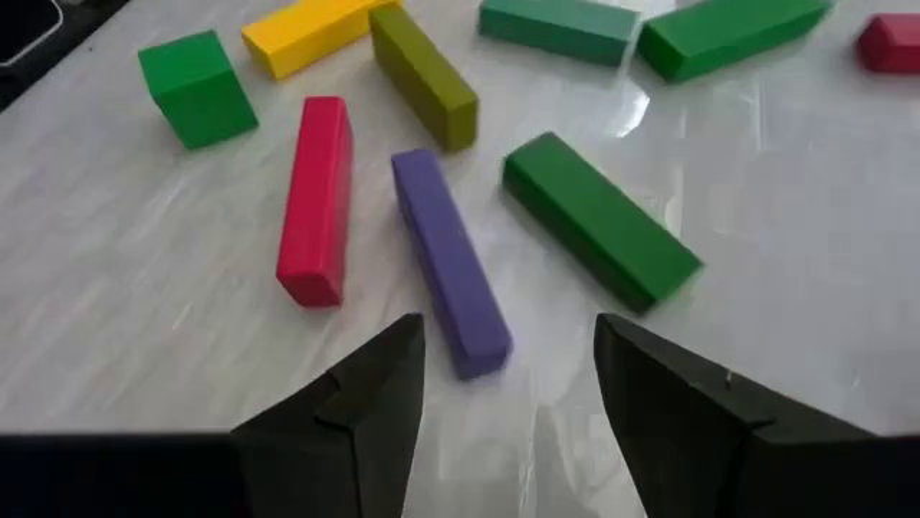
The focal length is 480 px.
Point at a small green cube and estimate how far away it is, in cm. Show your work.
Location: (197, 88)
Edges: (158, 106), (235, 72)
Size in pixels = √((235 − 158)² + (106 − 72)²) = 84 px
True size ≈ 3.1 cm
Distance = focal length × true size ÷ size in pixels = 480 × 3.1 ÷ 84 = 17.7 cm
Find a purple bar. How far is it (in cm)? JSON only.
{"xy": [449, 262], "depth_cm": 14.4}
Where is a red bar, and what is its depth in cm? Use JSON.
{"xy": [315, 200], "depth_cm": 15.4}
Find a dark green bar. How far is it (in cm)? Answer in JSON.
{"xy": [600, 217], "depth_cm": 16.2}
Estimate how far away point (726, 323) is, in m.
0.159
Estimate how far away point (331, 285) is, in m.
0.149
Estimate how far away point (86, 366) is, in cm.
15.2
